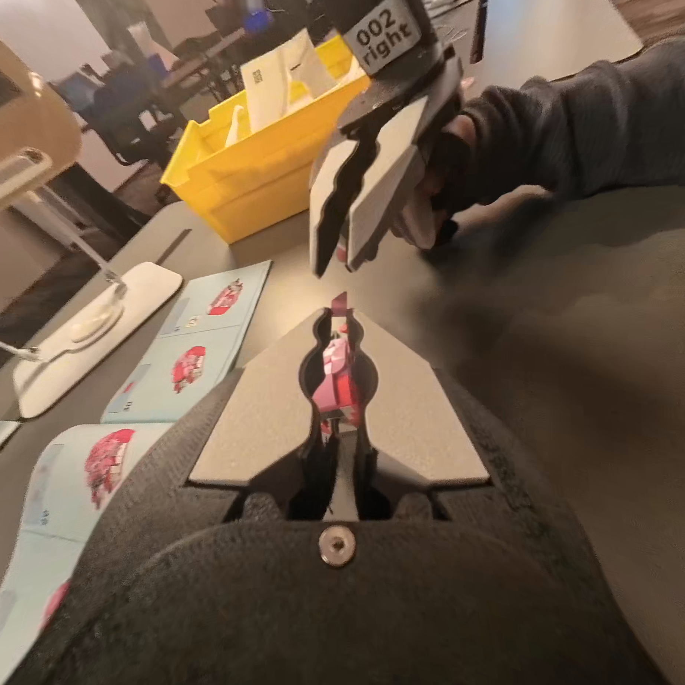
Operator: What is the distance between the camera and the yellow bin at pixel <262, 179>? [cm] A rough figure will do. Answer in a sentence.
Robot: The yellow bin at pixel <262, 179> is at a depth of 34 centimeters.
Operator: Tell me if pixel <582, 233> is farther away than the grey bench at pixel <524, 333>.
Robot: Yep.
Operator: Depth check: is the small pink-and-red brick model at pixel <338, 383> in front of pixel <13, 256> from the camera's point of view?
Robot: Yep.
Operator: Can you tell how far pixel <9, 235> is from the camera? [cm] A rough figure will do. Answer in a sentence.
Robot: Pixel <9, 235> appears at a camera distance of 286 centimeters.
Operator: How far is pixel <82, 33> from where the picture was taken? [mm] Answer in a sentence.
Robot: Pixel <82, 33> lies at roughly 3740 millimeters from the camera.
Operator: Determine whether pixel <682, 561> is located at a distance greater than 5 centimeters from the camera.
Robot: Yep.
